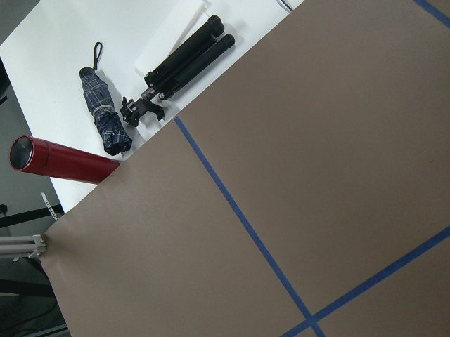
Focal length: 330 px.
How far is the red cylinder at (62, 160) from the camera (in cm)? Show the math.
True size ≈ 6.0 cm
Edge pixels: (58, 177), (67, 147)
Size in the image = sqrt((67 - 58)^2 + (177 - 147)^2) = 31 px
Depth = focal length * true size / size in the image = 330 * 6.0 / 31 = 63.9 cm
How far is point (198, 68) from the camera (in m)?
0.69
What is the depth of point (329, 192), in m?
0.48
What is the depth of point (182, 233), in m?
0.56
